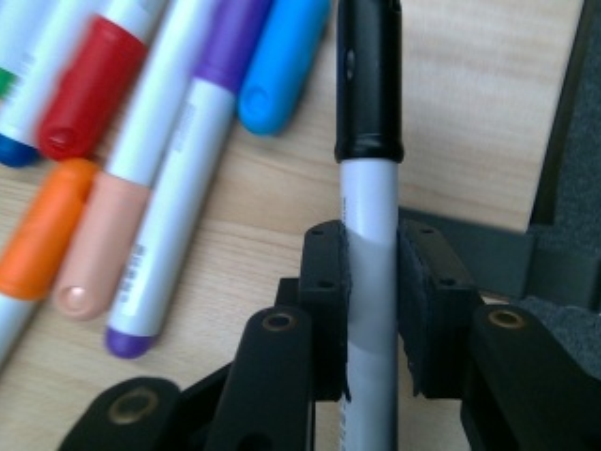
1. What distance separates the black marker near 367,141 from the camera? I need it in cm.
~8.7 cm
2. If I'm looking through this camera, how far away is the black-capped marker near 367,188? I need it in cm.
~8.9 cm
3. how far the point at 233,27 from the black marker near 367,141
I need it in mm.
~66 mm
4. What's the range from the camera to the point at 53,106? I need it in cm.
~13.1 cm
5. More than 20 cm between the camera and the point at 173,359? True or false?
false
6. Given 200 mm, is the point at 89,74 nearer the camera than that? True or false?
true
